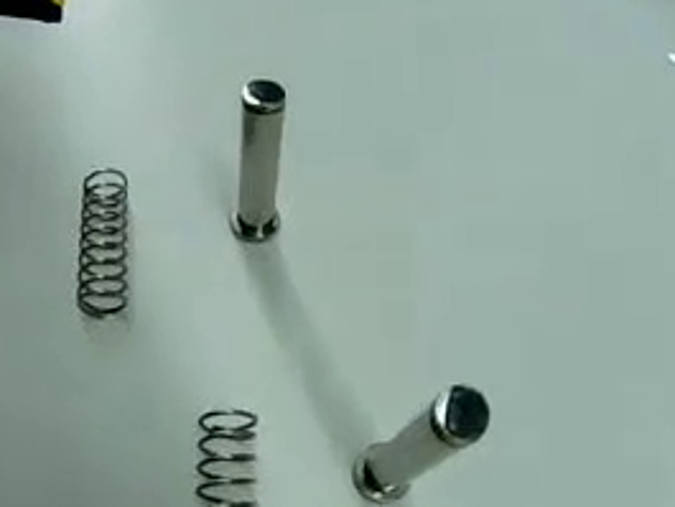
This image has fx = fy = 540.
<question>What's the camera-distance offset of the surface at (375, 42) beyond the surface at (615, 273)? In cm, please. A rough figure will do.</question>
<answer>Approximately 6 cm.</answer>
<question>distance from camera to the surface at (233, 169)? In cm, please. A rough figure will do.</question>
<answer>Approximately 19 cm.</answer>
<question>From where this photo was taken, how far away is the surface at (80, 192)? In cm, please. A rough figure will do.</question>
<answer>Approximately 18 cm.</answer>
